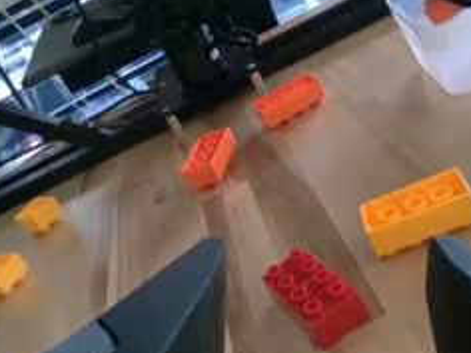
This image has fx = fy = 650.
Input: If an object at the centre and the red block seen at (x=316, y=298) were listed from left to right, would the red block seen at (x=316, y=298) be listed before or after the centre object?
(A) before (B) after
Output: B
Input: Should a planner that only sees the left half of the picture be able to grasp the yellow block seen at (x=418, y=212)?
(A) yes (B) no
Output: B
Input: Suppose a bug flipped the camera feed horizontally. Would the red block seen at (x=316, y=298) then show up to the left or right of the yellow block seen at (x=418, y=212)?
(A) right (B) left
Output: A
